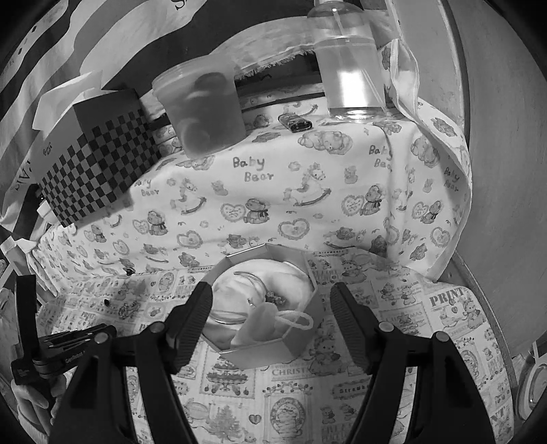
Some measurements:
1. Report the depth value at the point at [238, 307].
19.7 cm.
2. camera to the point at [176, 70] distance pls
Looks like 14.7 cm.
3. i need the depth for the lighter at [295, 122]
The depth is 18.8 cm.
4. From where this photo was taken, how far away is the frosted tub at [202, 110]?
Maybe 17.5 cm.
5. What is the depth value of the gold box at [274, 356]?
Roughly 14.1 cm from the viewpoint.
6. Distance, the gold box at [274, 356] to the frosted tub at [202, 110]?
Around 23.0 cm, point to point.
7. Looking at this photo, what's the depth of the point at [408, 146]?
The camera is 16.0 cm from the point at [408, 146].
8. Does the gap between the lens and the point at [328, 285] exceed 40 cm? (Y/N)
N
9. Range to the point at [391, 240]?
The depth is 21.2 cm.
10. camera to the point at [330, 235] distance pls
I'd estimate 24.3 cm.
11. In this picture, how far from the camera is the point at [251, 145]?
Roughly 18.7 cm.
